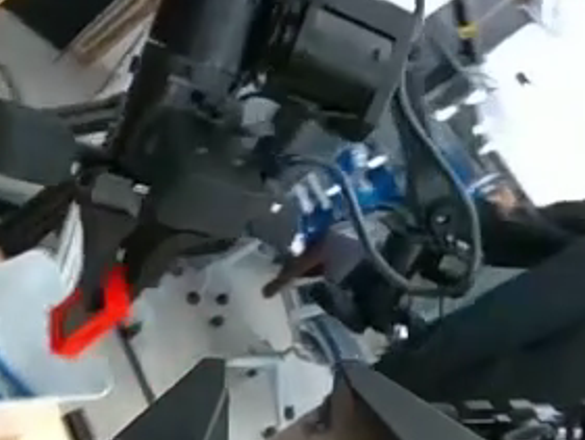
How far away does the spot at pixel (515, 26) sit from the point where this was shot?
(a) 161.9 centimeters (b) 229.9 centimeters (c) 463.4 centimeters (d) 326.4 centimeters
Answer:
(d)
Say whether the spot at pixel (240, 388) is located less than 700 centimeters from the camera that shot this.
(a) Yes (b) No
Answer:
(a)
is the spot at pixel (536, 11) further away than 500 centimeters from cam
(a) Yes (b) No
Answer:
(b)
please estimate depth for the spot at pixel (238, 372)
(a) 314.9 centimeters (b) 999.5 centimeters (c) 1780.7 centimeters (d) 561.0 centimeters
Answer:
(a)
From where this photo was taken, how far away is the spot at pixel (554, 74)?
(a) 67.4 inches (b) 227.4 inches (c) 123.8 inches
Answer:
(c)
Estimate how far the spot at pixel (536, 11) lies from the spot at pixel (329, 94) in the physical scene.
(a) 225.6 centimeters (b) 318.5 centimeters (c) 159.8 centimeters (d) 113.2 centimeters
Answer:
(b)
